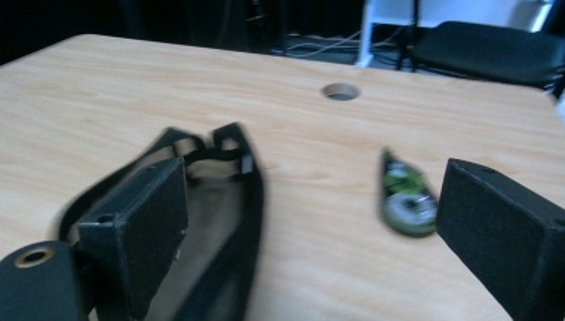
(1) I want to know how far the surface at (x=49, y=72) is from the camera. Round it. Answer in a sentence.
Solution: The surface at (x=49, y=72) lies at roughly 0.51 meters from the camera.
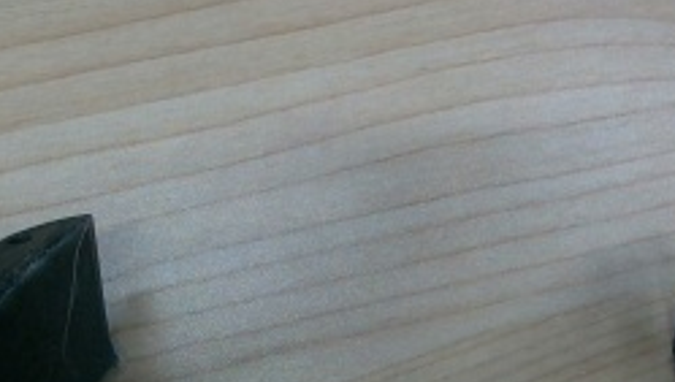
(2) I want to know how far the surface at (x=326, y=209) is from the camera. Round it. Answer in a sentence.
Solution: The surface at (x=326, y=209) lies at roughly 0.11 meters from the camera.
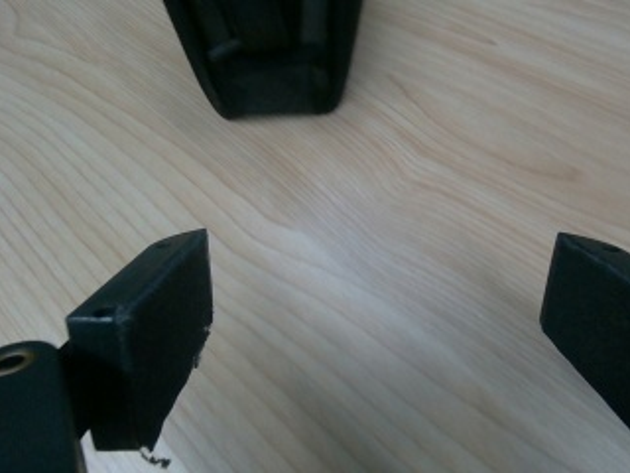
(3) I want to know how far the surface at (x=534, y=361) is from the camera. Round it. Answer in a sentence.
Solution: The surface at (x=534, y=361) lies at roughly 0.13 meters from the camera.
